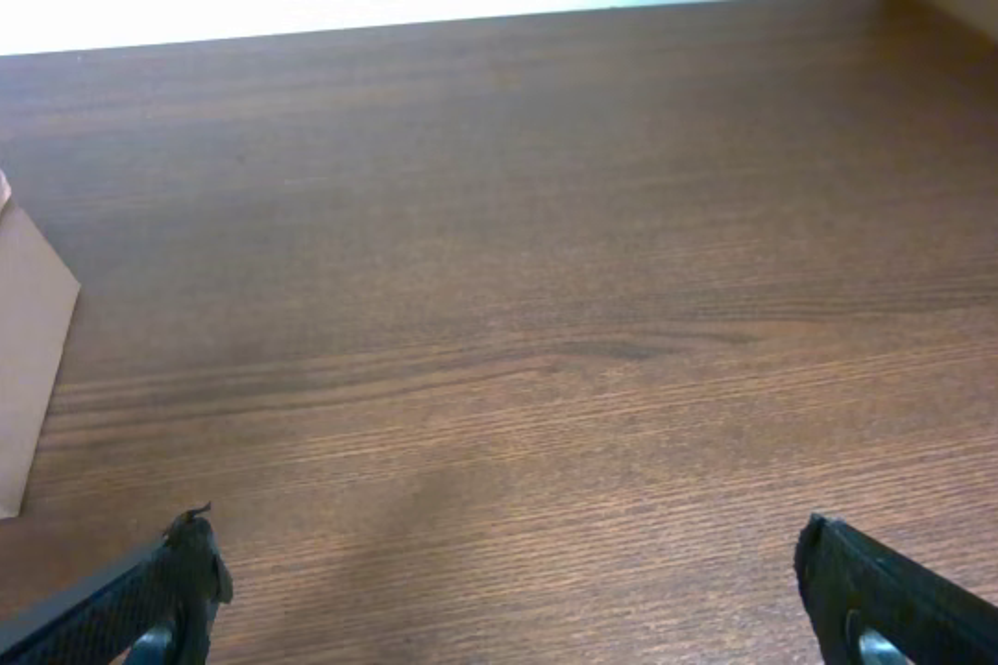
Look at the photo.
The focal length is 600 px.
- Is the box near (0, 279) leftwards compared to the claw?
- Yes.
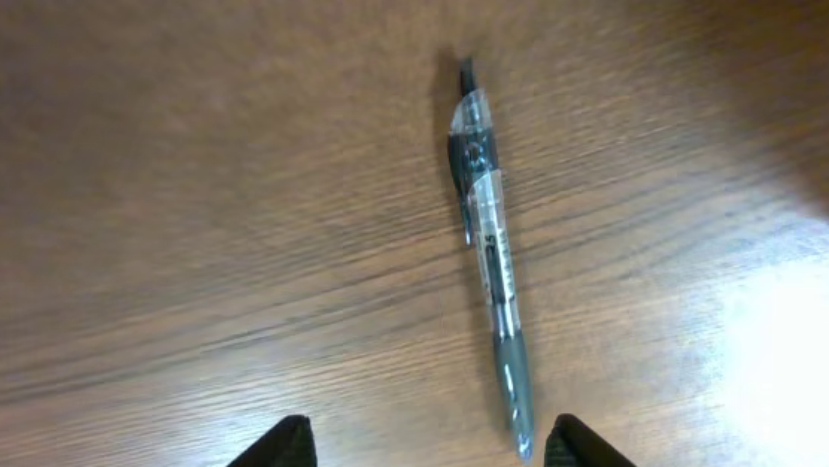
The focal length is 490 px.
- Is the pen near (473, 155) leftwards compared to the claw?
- No.
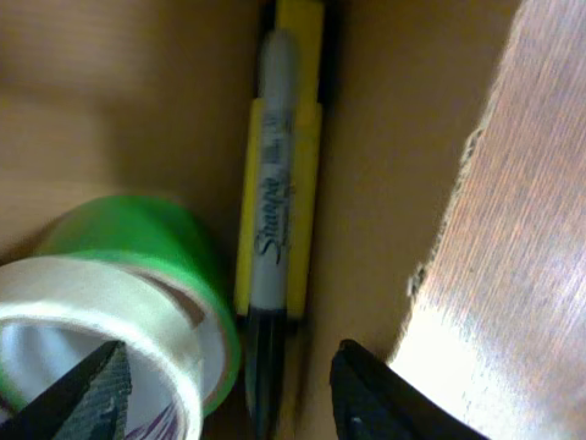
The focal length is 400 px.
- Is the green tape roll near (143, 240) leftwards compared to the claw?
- Yes.
